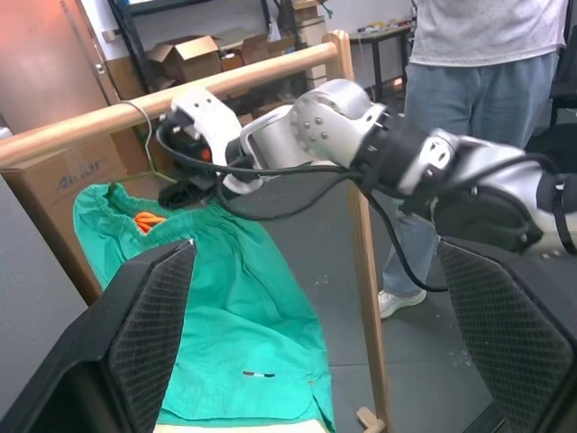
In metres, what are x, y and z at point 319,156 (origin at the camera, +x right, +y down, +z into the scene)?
(0.027, -0.052, 0.302)

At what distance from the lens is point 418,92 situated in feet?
3.14

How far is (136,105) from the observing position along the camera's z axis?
0.39 meters

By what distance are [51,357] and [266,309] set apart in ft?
1.36

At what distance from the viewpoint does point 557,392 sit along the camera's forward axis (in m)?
0.06

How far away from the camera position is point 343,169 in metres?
0.29

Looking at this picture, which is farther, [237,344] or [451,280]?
[237,344]

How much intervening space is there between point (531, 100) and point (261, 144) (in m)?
0.89

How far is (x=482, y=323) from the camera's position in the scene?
8.4 cm

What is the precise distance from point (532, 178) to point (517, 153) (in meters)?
0.02

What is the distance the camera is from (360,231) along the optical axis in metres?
0.67

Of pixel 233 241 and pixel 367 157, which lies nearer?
pixel 367 157

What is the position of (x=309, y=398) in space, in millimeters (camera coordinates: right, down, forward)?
(23, 191, 374)

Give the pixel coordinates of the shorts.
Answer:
[230, 316]

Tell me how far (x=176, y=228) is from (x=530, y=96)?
0.94 m

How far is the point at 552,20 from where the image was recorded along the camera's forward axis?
845 mm

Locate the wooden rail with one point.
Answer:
[170, 95]

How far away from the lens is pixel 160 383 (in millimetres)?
78

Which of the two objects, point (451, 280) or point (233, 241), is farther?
point (233, 241)
